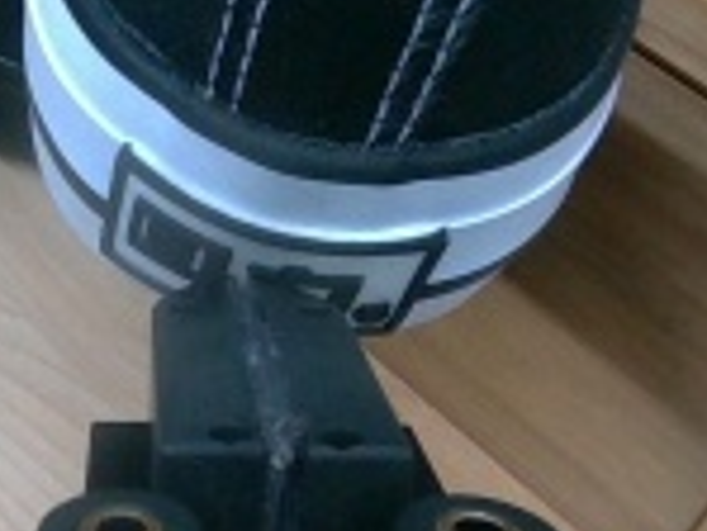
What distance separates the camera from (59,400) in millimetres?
313

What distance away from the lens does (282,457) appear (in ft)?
0.27

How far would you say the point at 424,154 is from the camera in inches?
5.37

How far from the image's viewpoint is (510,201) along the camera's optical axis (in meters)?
0.14

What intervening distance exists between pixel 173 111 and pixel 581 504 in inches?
9.36

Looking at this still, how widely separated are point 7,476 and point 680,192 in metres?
0.26

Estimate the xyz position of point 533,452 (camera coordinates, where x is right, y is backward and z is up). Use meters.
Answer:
(0.054, -0.339, -0.059)

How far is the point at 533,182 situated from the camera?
0.14 meters

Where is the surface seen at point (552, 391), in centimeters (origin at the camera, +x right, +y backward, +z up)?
(6.2, -35.3, -4.1)

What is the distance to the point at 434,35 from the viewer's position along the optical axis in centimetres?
12.9

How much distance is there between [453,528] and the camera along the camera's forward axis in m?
0.08

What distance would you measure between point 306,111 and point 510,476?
8.64 inches

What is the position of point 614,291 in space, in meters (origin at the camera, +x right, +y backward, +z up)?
(0.087, -0.380, -0.010)

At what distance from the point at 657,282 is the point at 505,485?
103 mm

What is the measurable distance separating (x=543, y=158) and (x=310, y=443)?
72 mm

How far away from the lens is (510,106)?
13.7 centimetres

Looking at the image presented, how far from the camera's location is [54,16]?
0.14 meters

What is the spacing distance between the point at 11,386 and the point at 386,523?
0.26 meters
